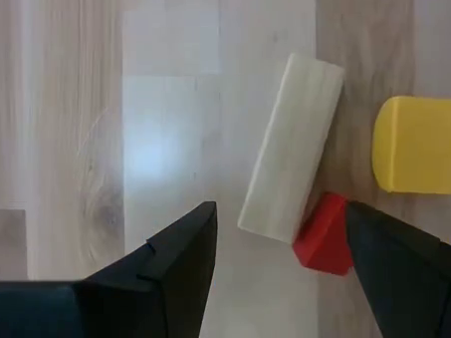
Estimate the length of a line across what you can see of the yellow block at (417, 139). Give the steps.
True size ≈ 3.8 cm
Edge pixels: (416, 192), (418, 97)
Apparent size = √((418 − 416)² + (192 − 97)²) = 95 px
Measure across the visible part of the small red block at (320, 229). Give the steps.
True size ≈ 3.0 cm
Edge pixels: (318, 201), (324, 273)
Apparent size = √((324 − 318)² + (273 − 201)²) = 72 px
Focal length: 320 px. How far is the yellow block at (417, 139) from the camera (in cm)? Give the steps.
Distance from the camera = focal length × true size ÷ apparent size = 320 × 3.8 ÷ 95 = 12.8 cm
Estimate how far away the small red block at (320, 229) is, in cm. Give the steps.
Distance from the camera = focal length × true size ÷ apparent size = 320 × 3.0 ÷ 72 = 13.3 cm
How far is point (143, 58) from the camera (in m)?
0.14
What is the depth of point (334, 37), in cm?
14.8
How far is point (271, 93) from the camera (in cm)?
14.7
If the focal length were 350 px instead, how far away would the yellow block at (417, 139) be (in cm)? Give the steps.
Distance from the camera = focal length × true size ÷ apparent size = 350 × 3.8 ÷ 95 = 14.0 cm
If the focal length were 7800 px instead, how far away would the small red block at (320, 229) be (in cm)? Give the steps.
Distance from the camera = focal length × true size ÷ apparent size = 7800 × 3.0 ÷ 72 = 325.0 cm
